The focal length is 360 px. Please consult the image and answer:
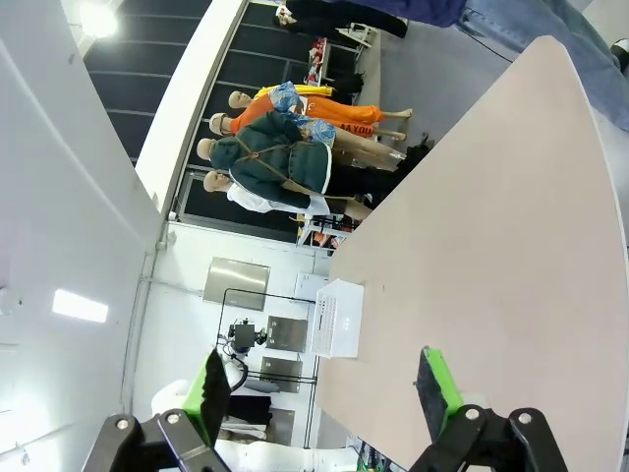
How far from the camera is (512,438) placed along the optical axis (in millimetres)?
86

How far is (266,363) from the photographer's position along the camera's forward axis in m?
4.25

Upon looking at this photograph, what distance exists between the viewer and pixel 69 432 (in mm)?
2181

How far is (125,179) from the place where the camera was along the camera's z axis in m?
2.87

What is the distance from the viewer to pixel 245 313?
4.36m

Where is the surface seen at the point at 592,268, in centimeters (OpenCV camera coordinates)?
(26.1, 1.6, 26.7)

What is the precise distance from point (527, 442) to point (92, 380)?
358.7cm

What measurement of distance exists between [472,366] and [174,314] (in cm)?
425.9

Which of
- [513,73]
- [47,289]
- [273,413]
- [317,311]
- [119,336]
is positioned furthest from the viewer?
[273,413]

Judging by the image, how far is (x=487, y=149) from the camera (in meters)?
0.47

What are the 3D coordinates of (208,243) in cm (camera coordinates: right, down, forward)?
(-140.6, -10.7, 449.3)

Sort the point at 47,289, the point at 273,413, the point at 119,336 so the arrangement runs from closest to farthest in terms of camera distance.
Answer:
the point at 47,289 < the point at 119,336 < the point at 273,413

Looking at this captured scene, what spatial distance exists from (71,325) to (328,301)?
89.40 inches

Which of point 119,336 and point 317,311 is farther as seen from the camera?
point 119,336

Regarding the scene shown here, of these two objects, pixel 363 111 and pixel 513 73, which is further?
pixel 363 111

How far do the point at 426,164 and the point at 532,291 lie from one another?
1.316ft

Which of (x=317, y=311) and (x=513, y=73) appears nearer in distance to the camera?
(x=513, y=73)

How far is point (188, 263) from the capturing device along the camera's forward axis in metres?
4.37

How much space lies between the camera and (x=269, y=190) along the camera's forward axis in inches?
87.93

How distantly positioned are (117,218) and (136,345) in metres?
1.70

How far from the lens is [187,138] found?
4.66 meters

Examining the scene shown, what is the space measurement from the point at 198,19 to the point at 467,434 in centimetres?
681.3

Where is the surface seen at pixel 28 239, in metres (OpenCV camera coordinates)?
(-1.661, -0.070, 1.578)
